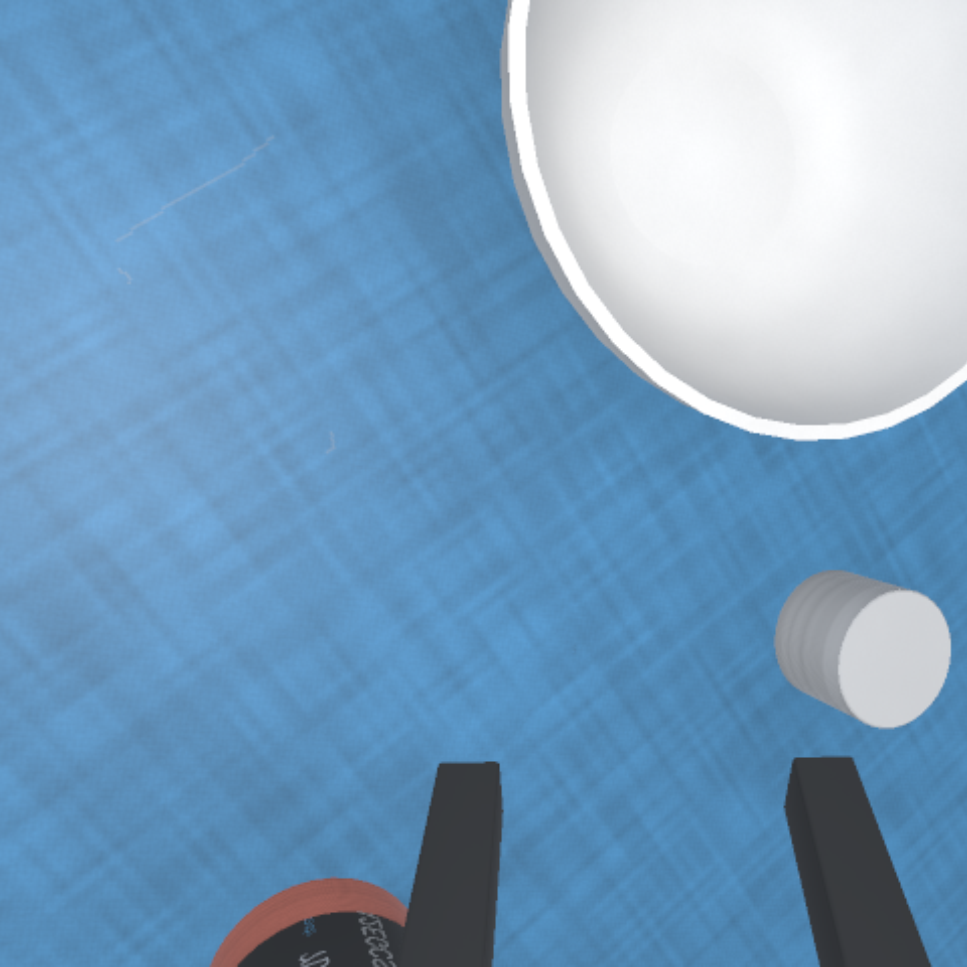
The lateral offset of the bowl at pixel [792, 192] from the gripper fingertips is 5 centimetres right.
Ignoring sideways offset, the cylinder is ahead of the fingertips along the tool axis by 8 centimetres.
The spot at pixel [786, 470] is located 13 centimetres from the end effector's fingertips.
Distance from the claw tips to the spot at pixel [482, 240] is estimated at 13 centimetres.
